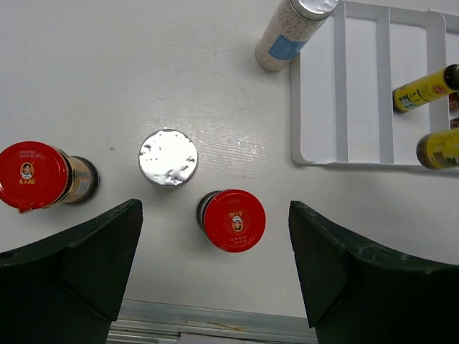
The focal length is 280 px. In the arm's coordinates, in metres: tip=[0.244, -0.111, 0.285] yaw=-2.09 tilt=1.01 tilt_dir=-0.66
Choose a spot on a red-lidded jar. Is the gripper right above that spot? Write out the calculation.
Red-lidded jar: at (232, 218)
Where the gripper would land: (181, 206)
Offset right in the picture: about 0.044 m
Offset up in the picture: about -0.012 m
Picture right, in the arm's axes = (cos(yaw), sin(yaw)) = (cos(-2.09), sin(-2.09)) = (-0.496, -0.868)
Picture up, in the arm's axes = (-sin(yaw), cos(yaw)) = (0.868, -0.496)
Move = offset right * picture right + offset up * picture up = 0.044 * (-0.496, -0.868) + (-0.012) * (0.868, -0.496) = (-0.032, -0.032) m
Target = tip + move = (0.244, -0.111) + (-0.032, -0.032) = (0.212, -0.143) m
Length of the move = sqrt((-0.032)^2 + (-0.032)^2) = 0.045 m
Lined up (within 0.02 m)? 0.045 >= 0.02, so no
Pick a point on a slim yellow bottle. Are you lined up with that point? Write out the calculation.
Slim yellow bottle: at (440, 84)
Where the gripper would land: (181, 206)
Offset right in the picture: about 0.350 m
Offset up in the picture: about 0.171 m
Picture right, in the arm's axes = (cos(yaw), sin(yaw)) = (cos(-2.09), sin(-2.09)) = (-0.496, -0.868)
Picture up, in the arm's axes = (-sin(yaw), cos(yaw)) = (0.868, -0.496)
Move = offset right * picture right + offset up * picture up = 0.350 * (-0.496, -0.868) + 0.171 * (0.868, -0.496) = (-0.025, -0.389) m
Target = tip + move = (0.244, -0.111) + (-0.025, -0.389) = (0.219, -0.500) m
Length of the move = sqrt((-0.025)^2 + (-0.389)^2) = 0.390 m
Lined up (within 0.02 m)? 0.390 >= 0.02, so no
